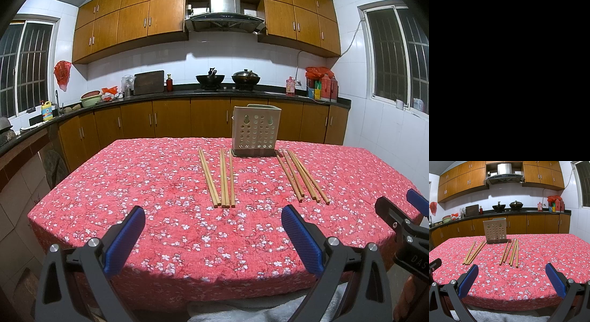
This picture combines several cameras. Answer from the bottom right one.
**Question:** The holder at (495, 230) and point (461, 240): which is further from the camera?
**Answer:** point (461, 240)

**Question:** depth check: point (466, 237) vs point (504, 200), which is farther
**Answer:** point (504, 200)

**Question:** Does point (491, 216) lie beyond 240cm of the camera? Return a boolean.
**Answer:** false

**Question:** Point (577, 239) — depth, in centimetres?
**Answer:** 46cm

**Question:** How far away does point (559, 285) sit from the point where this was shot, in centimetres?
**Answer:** 6cm

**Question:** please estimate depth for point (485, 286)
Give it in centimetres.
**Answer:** 20cm

